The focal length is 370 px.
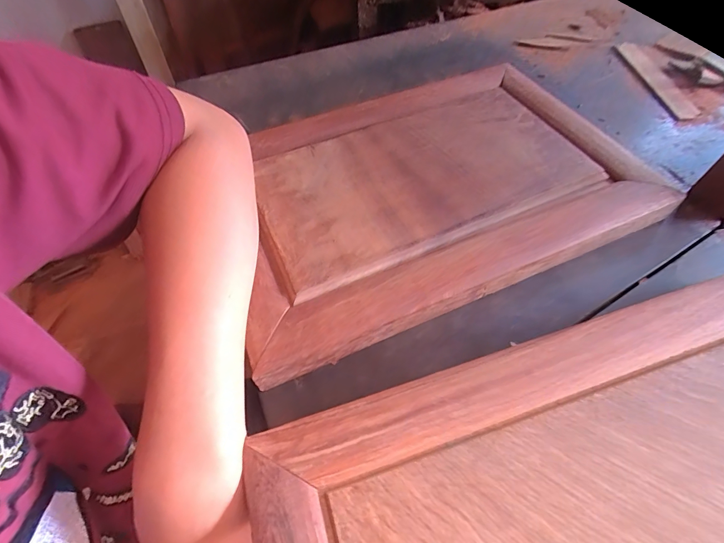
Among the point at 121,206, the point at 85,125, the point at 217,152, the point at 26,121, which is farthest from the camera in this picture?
the point at 217,152

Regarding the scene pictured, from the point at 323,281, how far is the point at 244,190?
91mm

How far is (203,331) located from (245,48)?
124.1 cm

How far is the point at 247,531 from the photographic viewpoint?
0.208 metres

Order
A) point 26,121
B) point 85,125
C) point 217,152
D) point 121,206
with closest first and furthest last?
point 26,121 → point 85,125 → point 121,206 → point 217,152

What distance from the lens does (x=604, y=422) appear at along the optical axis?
0.694 feet

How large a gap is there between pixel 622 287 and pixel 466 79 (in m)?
0.277

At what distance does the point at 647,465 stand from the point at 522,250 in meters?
0.147

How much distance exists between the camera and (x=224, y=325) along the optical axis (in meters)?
0.218

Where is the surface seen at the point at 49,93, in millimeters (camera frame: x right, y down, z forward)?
(-156, -89, 184)

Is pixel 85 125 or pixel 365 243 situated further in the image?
pixel 365 243

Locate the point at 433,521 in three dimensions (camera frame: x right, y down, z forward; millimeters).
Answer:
(36, 126, 185)

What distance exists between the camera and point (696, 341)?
23.9cm

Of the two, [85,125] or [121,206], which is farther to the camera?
[121,206]

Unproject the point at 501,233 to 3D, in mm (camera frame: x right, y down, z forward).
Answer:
(109, -29, 287)

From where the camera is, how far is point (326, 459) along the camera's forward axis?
0.657ft

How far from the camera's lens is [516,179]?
0.317m

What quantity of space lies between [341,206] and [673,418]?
255 millimetres

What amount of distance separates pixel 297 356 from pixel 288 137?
0.223 meters

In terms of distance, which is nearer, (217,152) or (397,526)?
(397,526)

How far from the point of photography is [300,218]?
295 mm

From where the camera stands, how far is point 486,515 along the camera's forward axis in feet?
0.612

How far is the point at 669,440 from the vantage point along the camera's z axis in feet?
0.671
